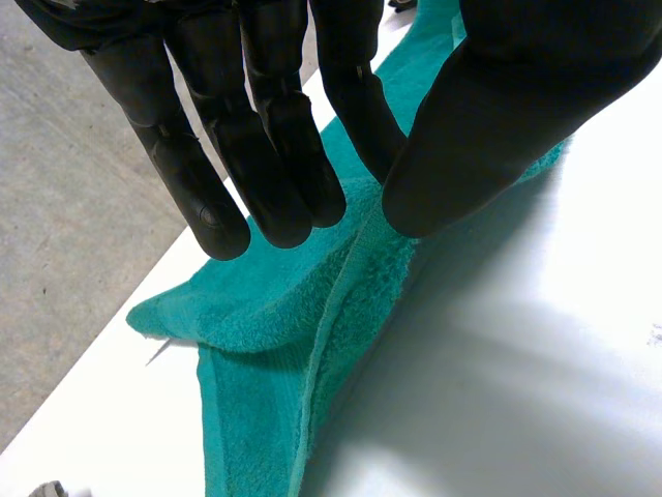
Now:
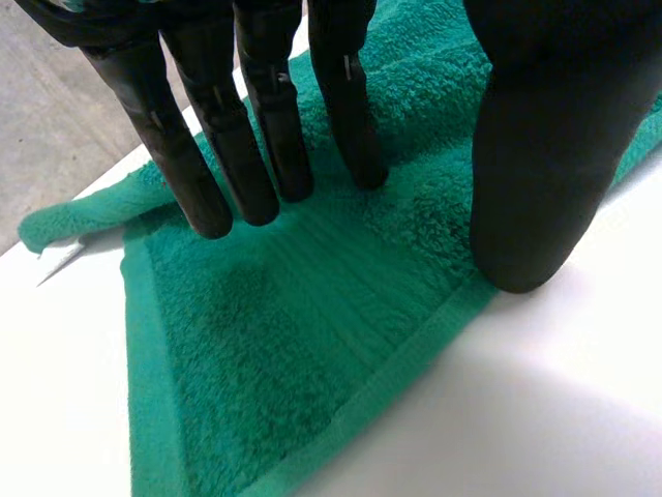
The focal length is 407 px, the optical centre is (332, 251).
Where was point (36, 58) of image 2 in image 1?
[115, 160]
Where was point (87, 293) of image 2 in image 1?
[180, 388]
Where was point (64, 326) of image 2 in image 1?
[169, 416]
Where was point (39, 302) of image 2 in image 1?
[149, 387]
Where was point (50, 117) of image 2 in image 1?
[131, 203]
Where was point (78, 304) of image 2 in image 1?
[175, 397]
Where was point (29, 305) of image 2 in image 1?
[143, 388]
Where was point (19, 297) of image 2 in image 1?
[134, 376]
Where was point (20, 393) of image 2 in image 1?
[151, 469]
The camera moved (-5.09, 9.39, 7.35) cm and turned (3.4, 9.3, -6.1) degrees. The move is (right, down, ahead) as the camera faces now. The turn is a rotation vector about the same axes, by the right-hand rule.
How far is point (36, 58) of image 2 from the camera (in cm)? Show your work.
In image 1: (115, 160)
Lens distortion: small
Without the rotation = (115, 160) rotated by (-3.4, -9.3, 6.1) degrees = (37, 149)
Parallax in y = 149 − 58 = 91 px
Pixels from centre = 149 − 251 = -102 px
Depth = (focal length × move down − pixels from centre × move ahead) / parallax = (407 × 9.39 − (-102) × 7.35) / 91 = (3821.73 − (-749.7)) / 91 = 4571.43 / 91 = 50.2 cm
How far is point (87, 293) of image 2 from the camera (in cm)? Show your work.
In image 1: (180, 388)
Lens distortion: small
Without the rotation = (180, 388) rotated by (-3.4, -9.3, 6.1) degrees = (78, 406)
Parallax in y = 406 − 293 = 113 px
Pixels from centre = 406 − 251 = 155 px
Depth = (focal length × move down − pixels from centre × move ahead) / parallax = (407 × 9.39 − 155 × 7.35) / 113 = (3821.73 − 1139.25) / 113 = 2682.48 / 113 = 23.7 cm
